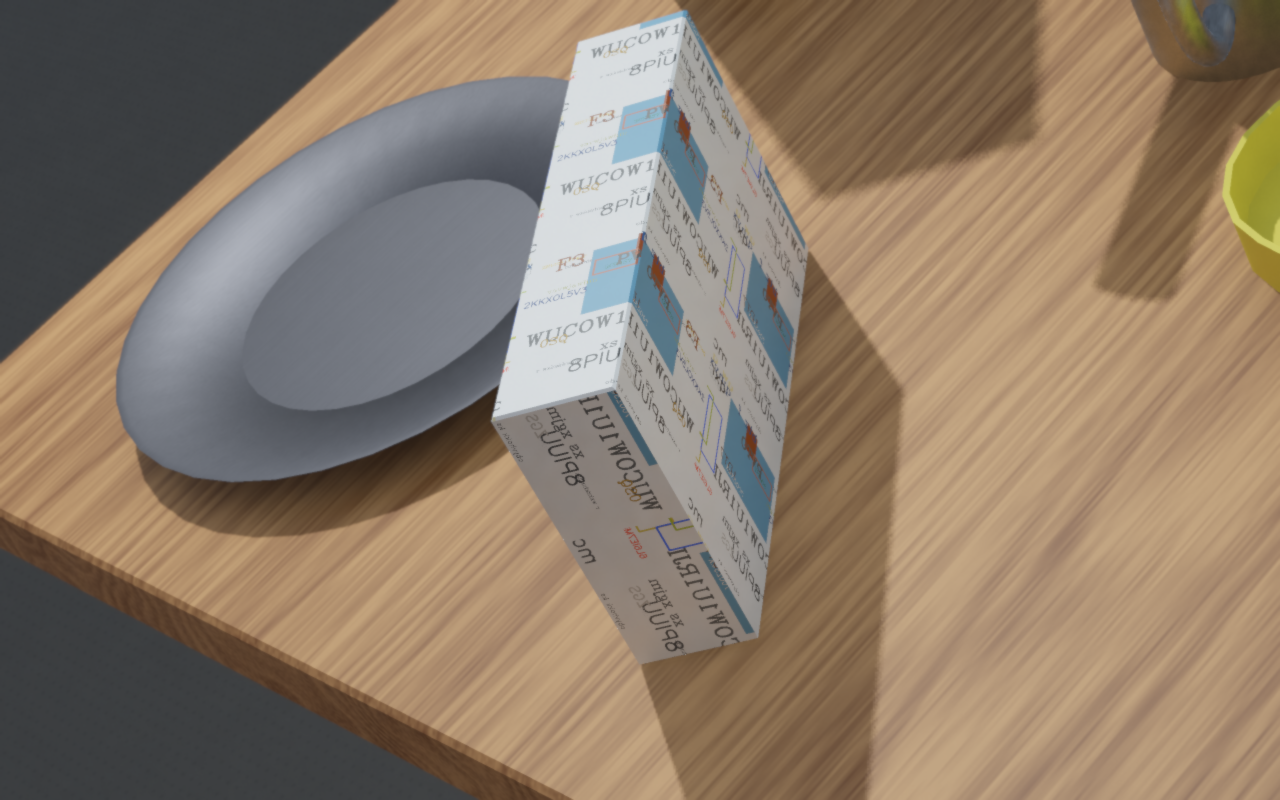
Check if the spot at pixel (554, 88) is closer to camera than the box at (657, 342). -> no
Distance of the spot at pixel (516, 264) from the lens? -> 109.7 cm
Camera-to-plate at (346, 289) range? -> 113.1 cm
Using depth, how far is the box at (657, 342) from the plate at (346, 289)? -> 26.2 cm
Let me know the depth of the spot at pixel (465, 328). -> 108.2 cm
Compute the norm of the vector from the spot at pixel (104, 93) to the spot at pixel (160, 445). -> 168.1 cm
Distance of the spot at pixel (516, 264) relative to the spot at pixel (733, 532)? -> 21.4 cm
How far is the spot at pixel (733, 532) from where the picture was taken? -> 91.2 cm
